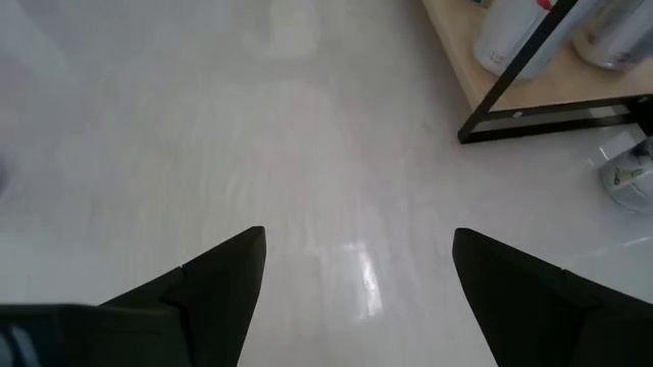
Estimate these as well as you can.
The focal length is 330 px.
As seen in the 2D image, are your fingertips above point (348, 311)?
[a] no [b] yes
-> [b] yes
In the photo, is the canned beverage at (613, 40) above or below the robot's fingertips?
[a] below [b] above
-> [b] above
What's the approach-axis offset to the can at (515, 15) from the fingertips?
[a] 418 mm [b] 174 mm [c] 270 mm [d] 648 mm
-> [b] 174 mm
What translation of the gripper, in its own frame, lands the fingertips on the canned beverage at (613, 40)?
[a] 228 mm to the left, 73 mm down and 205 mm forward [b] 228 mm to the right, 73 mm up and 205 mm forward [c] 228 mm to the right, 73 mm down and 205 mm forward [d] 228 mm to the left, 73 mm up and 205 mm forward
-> [b] 228 mm to the right, 73 mm up and 205 mm forward
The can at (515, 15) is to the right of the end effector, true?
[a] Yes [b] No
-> [a] Yes
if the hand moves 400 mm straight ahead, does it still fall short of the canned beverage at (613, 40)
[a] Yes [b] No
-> [b] No
